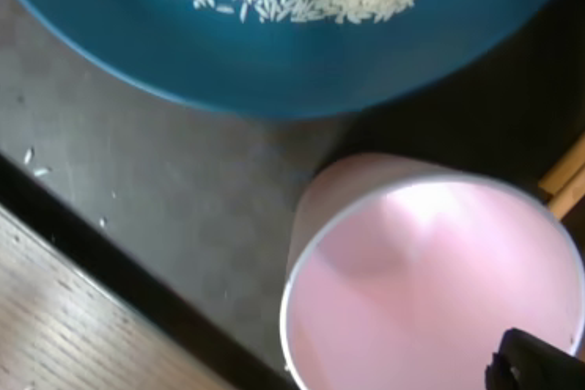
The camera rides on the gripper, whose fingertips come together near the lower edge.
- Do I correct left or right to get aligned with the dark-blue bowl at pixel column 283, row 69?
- Right, no doubt.
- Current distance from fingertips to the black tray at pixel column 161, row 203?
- I'd put it at 12.4 cm.
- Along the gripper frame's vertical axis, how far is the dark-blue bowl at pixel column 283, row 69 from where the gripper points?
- That's 3.5 cm up, gripper frame.
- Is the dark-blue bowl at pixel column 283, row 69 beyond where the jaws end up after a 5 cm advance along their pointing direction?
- yep
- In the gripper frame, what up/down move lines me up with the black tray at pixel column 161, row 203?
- It's 2.1 cm down.
